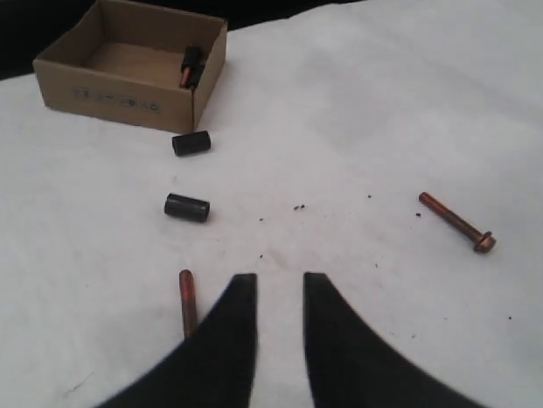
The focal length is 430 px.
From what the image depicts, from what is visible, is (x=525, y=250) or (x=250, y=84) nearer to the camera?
(x=525, y=250)

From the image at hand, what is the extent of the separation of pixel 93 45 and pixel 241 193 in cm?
25.7

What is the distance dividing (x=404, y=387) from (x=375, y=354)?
0.01 metres

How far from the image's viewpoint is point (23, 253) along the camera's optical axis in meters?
0.31

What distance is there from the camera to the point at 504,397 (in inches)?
11.01

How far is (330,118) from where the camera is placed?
45.3 centimetres

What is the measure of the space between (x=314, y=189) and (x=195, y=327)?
160 mm

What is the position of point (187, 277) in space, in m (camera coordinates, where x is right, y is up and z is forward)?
(-0.059, -0.051, 0.305)

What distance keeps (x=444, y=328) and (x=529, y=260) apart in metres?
0.11

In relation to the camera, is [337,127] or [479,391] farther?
[337,127]

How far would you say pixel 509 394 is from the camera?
11.07 inches

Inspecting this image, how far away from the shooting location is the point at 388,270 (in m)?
0.33

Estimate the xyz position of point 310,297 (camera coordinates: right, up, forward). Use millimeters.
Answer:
(9, -21, 101)

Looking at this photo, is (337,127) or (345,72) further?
(345,72)

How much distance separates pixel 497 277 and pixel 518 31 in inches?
18.63

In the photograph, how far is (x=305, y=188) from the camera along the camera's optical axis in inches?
15.00

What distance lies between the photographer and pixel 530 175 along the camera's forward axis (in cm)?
42.3

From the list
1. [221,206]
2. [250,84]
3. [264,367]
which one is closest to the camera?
[264,367]

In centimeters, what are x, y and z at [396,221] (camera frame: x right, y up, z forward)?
(10.6, -1.4, 36.7)

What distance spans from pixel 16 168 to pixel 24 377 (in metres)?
0.18

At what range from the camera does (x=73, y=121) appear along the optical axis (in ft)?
1.33

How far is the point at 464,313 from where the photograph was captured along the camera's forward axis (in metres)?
0.32

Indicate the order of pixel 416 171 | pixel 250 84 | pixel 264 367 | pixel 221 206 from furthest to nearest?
pixel 250 84 > pixel 416 171 > pixel 221 206 > pixel 264 367
